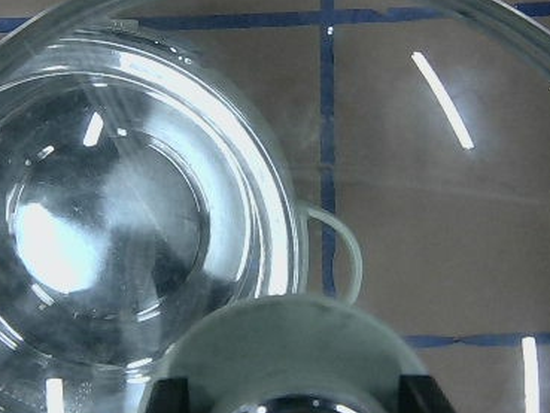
How far are pixel x=388, y=70 and pixel x=245, y=137 from each other? [mm]

159 millimetres

Which of pixel x=245, y=137 and pixel x=388, y=70 is at the front, depth-wise?

pixel x=245, y=137

Along the viewing direction, how far away is pixel x=45, y=367? [mm]

386 millimetres

Pixel x=491, y=194: more than 350 millimetres from the lens or not? (Y/N)

Y

How far away from the viewer does pixel x=395, y=99 sit? [mm]

488 millimetres

Work out how far pixel x=523, y=410 is from the camera's viewpoint. [mm]

532 millimetres

How far is pixel x=413, y=145 from where the picture was taken? [mm]

494 millimetres

